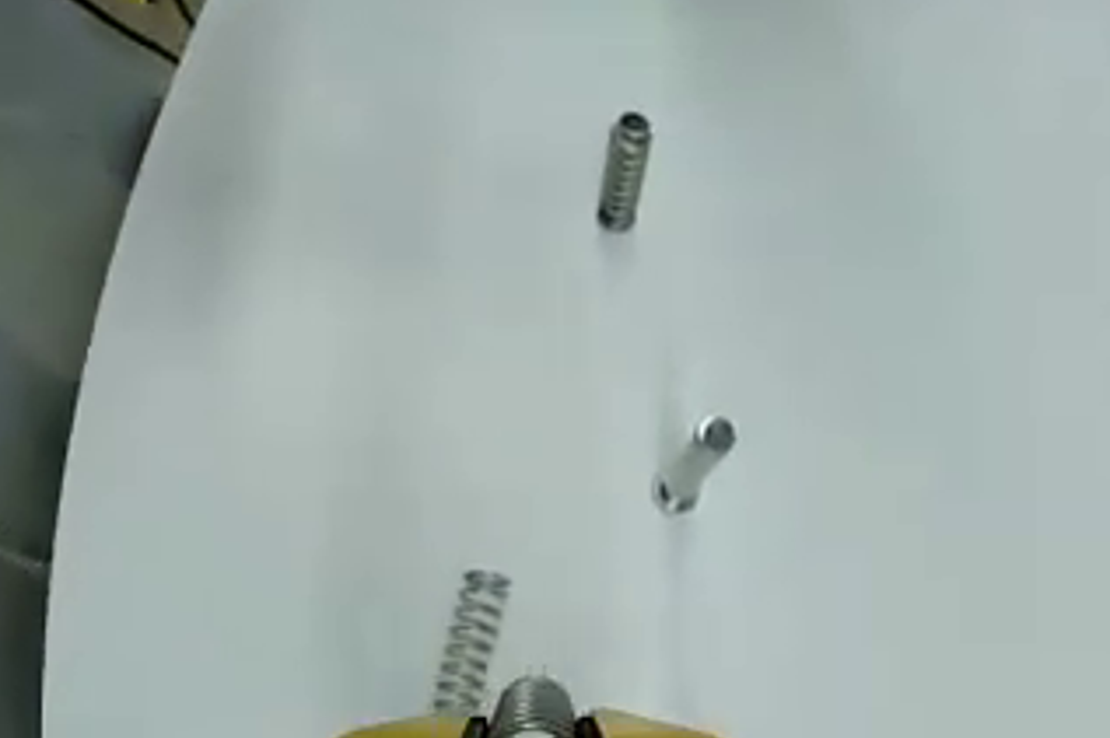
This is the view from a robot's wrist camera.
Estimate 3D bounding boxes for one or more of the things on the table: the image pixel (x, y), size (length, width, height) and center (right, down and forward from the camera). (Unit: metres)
- metal cylinder: [677, 487]; [0.012, 0.012, 0.059]; [0.042, 0.033, 0.231] m

